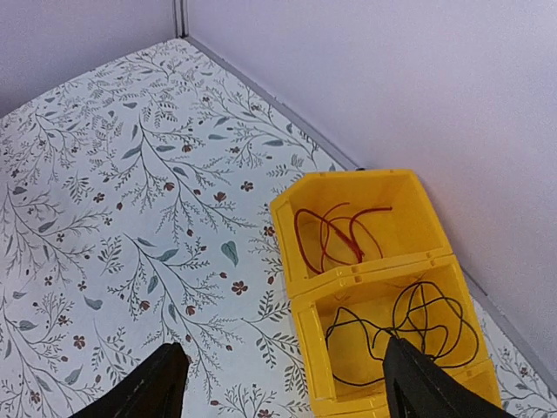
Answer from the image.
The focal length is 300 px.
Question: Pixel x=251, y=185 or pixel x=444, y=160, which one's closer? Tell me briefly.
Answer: Pixel x=444, y=160 is closer.

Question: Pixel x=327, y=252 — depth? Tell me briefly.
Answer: 35 cm.

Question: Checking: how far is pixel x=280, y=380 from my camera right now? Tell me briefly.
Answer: Pixel x=280, y=380 sits about 27 cm away.

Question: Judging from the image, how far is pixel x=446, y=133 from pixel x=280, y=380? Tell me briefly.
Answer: Looks like 34 cm.

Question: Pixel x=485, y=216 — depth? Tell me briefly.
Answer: It's 32 cm away.

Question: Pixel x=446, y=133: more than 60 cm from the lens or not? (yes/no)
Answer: no

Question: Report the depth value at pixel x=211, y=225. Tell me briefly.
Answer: 36 cm from the camera.

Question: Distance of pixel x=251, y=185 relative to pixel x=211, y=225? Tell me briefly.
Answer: Roughly 8 cm in a straight line.

